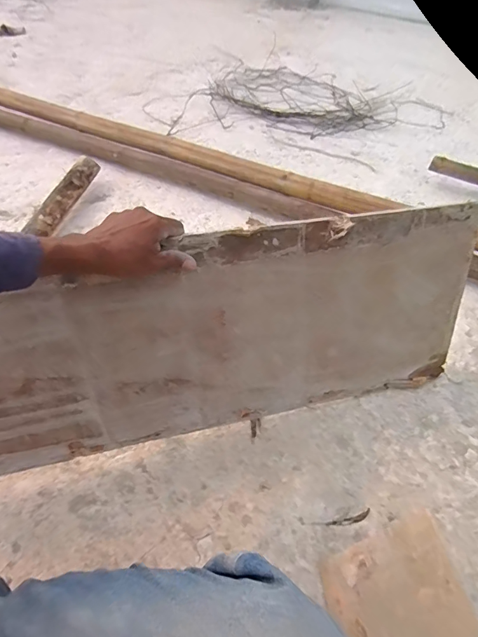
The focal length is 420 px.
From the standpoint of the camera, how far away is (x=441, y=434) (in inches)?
29.45

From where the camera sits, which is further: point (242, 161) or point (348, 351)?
point (242, 161)

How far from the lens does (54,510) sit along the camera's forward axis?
65.0 cm

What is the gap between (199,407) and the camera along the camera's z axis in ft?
2.286

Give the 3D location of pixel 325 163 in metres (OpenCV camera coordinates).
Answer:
(0.290, -0.520, 1.396)

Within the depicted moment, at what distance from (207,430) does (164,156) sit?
867 millimetres

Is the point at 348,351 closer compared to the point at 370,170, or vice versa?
the point at 348,351

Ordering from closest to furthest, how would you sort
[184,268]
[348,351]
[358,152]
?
[184,268] < [348,351] < [358,152]

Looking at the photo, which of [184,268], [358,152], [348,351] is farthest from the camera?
[358,152]

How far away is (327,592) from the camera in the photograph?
57.1 cm

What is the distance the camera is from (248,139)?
1.512 metres

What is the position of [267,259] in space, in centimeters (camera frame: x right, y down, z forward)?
(4.1, -8.5, 60.4)

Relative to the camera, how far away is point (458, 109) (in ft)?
5.437

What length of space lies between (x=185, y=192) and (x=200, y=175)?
0.067 m

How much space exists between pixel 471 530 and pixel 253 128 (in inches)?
55.80

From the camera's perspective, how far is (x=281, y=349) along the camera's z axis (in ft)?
2.244

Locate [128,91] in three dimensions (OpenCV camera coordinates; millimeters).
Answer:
(-475, -970, 1786)

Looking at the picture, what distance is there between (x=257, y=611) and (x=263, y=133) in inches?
61.57

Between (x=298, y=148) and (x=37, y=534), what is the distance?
1.338 meters

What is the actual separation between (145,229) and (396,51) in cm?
218.9

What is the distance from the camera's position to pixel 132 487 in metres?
0.678

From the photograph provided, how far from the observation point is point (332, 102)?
1669 millimetres

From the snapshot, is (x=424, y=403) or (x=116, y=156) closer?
(x=424, y=403)
